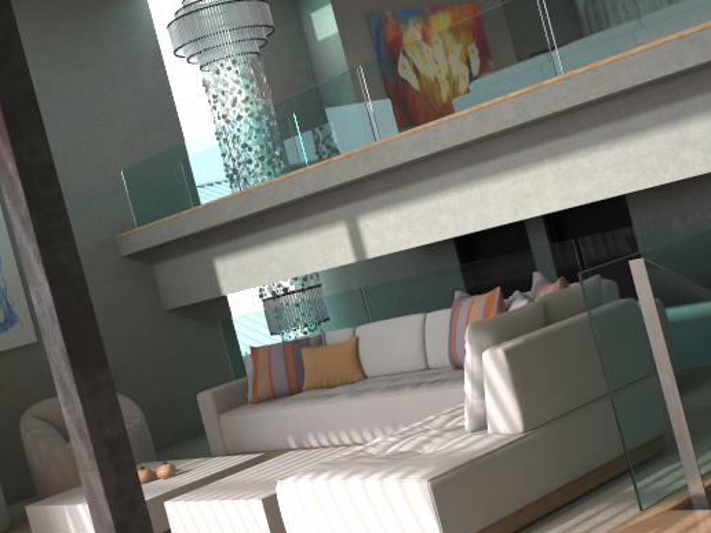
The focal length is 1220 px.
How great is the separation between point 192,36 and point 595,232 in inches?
166

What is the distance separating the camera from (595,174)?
24.3 ft

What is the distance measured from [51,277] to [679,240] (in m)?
2.88

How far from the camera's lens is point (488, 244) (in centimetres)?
1059

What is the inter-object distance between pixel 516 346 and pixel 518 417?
298 millimetres

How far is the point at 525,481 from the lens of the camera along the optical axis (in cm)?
499

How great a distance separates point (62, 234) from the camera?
3588 mm

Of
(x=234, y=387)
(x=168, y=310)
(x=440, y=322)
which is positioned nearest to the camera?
(x=440, y=322)

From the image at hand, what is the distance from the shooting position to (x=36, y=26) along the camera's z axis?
10.9 meters

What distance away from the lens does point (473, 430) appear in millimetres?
5302

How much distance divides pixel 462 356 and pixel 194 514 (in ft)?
6.35

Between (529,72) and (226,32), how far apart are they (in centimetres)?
456

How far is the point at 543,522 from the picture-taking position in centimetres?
505

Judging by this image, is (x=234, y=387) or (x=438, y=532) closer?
(x=438, y=532)

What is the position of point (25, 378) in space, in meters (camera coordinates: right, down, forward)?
(-2.77, 0.94, 10.26)

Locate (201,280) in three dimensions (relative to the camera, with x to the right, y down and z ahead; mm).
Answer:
(-1345, 120, 10696)

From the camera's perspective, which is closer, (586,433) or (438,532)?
(438,532)

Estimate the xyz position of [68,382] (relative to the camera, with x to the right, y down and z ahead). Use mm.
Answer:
(-838, 338, 3567)

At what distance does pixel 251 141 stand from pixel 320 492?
4.95 m

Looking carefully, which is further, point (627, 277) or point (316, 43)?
point (316, 43)

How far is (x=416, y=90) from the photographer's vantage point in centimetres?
823

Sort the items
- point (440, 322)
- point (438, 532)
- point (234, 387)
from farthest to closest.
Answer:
point (234, 387), point (440, 322), point (438, 532)

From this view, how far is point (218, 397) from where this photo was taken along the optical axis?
8816 millimetres
